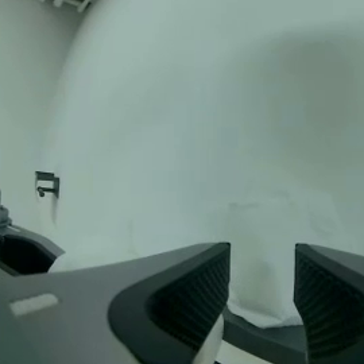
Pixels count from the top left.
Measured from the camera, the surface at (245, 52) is 0.235 m away.
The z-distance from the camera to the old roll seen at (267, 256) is 0.206 m.
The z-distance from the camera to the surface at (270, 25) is 0.207 m.
